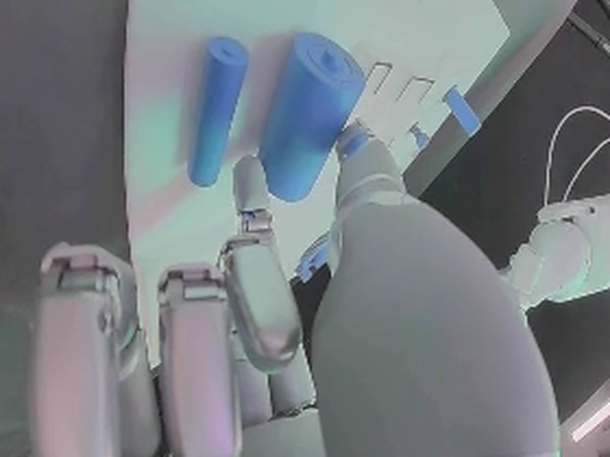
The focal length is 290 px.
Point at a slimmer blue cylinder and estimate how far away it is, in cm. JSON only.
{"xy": [218, 109], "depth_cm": 9.2}
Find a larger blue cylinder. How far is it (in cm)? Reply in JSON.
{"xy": [312, 116], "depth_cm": 10.9}
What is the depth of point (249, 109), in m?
0.123
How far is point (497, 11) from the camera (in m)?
0.206
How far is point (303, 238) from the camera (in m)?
0.321
